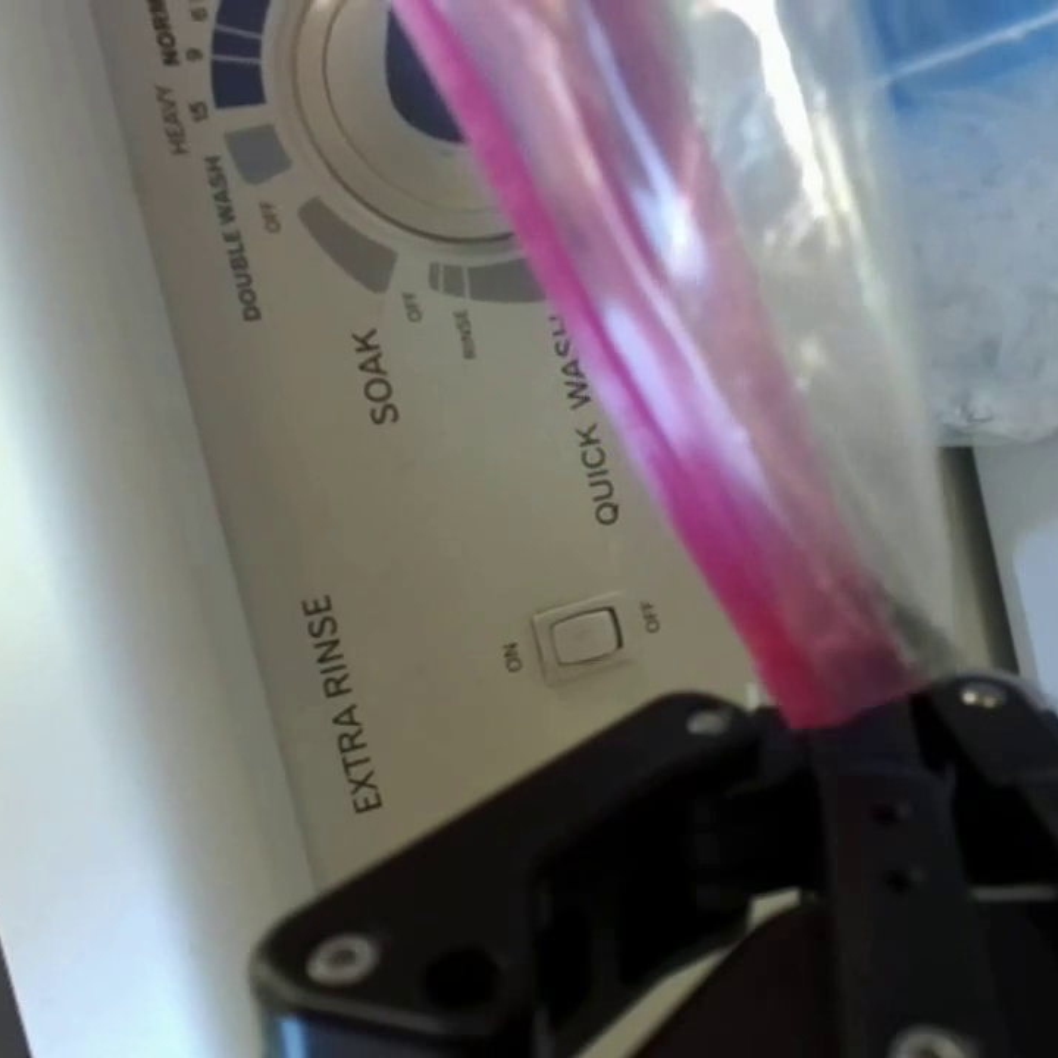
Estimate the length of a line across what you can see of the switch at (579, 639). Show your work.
Real span ≈ 1.6 cm
Opposite edges: (551, 647), (619, 628)
Span in pixels = √((619 - 551)² + (647 - 628)²) = 71 px
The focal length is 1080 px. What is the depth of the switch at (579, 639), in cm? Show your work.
Depth = focal length × real span / span in pixels = 1080 × 1.6 / 71 = 24.3 cm
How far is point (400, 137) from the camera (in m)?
0.221
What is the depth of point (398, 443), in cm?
22.5
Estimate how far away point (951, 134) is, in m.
0.230
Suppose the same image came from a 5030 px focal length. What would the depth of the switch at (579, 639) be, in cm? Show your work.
Depth = focal length × real span / span in pixels = 5030 × 1.6 / 71 = 113.4 cm
